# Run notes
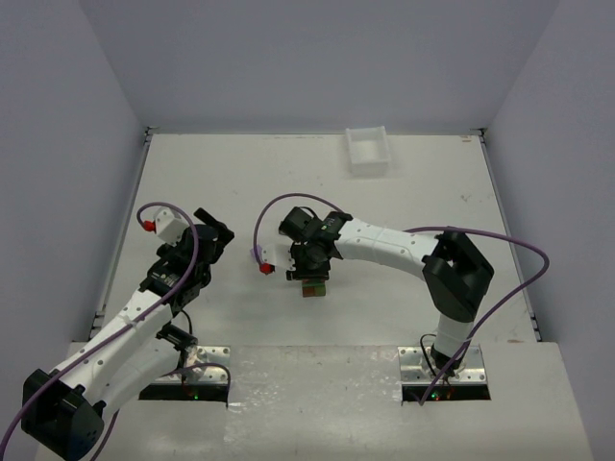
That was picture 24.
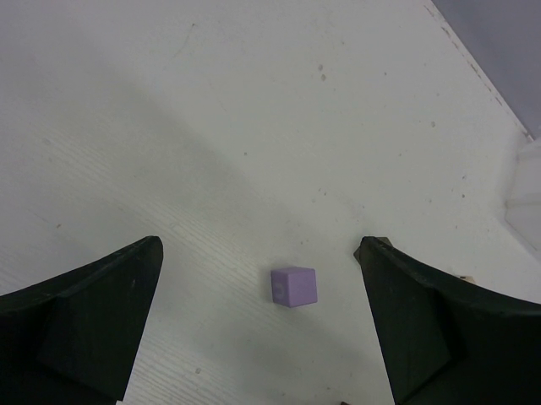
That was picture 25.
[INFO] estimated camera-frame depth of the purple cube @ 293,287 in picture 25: 11.0 in.
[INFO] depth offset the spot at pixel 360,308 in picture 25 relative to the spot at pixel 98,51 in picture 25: 3.7 in.
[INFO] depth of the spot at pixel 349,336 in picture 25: 13.3 in.
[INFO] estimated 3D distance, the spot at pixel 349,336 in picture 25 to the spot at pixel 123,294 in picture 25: 10.7 in.
